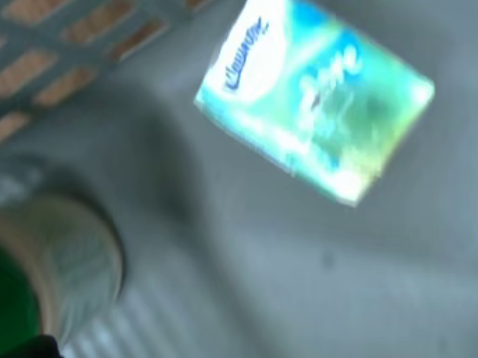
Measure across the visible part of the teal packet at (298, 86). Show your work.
Physical size ~ 7.4 cm
Opposite edges: (225, 40), (395, 147)
Size in pixels = sqrt((395 - 225)**2 + (147 - 40)**2) = 201 px
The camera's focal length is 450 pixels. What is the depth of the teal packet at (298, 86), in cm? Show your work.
Distance from the camera = focal length * physical size / size in pixels = 450 * 7.4 / 201 = 16.6 cm
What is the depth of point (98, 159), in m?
0.21
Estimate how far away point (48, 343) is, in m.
0.09
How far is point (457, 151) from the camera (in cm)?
18.5
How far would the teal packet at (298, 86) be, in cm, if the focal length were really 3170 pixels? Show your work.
Distance from the camera = focal length * physical size / size in pixels = 3170 * 7.4 / 201 = 116.7 cm
